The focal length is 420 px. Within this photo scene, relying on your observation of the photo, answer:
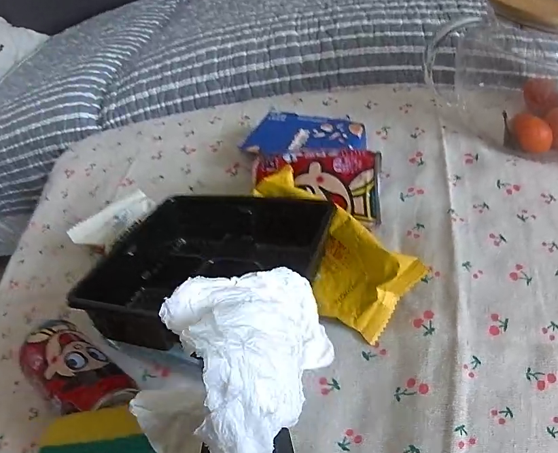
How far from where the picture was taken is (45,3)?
0.84 meters

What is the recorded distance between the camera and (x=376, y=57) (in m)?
0.41

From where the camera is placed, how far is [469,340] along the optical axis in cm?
21.2

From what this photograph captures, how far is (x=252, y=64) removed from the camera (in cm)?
45.4

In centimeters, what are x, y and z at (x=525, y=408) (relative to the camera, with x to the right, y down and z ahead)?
(13.3, 8.6, 17.8)

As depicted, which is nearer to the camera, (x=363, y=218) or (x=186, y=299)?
(x=186, y=299)

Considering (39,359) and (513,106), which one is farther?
(513,106)

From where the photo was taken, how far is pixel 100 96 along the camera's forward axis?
55.3 centimetres

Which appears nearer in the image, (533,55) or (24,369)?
(24,369)

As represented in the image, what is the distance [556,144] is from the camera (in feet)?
0.95

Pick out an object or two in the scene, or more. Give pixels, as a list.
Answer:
- wooden lid (536, 7)

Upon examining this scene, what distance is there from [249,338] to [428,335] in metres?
0.15

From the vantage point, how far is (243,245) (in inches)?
9.77

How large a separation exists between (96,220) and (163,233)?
9.7 cm

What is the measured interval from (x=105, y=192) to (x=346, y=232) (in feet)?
0.89

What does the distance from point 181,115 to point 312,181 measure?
25.4 cm

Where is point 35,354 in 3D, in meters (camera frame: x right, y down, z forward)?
(-0.150, 0.071, 0.217)

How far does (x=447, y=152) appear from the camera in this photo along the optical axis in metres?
0.32
